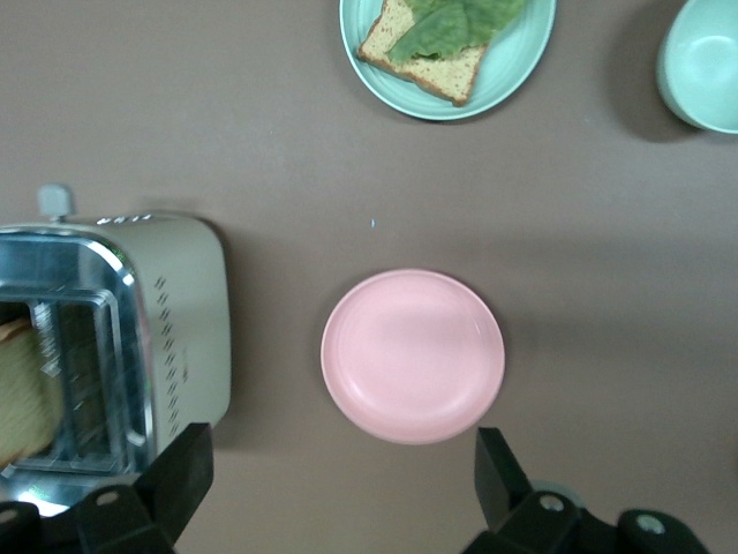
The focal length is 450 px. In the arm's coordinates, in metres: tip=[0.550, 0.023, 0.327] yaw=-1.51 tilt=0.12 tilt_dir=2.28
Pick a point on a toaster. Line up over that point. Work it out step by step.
Toaster: at (108, 345)
Going straight down, the gripper lands at: (391, 290)
Gap right in the picture ≈ -0.211 m
Gap up in the picture ≈ -0.012 m
Picture right, in the arm's axes = (cos(yaw), sin(yaw)) = (cos(-1.51), sin(-1.51)) = (0.061, -0.998)
Picture up, in the arm's axes = (-sin(yaw), cos(yaw)) = (0.998, 0.061)
Move = gap right * picture right + gap up * picture up = -0.211 * (0.061, -0.998) + (-0.012) * (0.998, 0.061) = (-0.025, 0.210) m
New position = tip + move = (0.550, 0.023) + (-0.025, 0.210) = (0.525, 0.233) m
Distance to move = sqrt((-0.025)^2 + 0.210^2) = 0.211 m
Lined up before the move (within 0.02 m)? 0.211 >= 0.02, so no
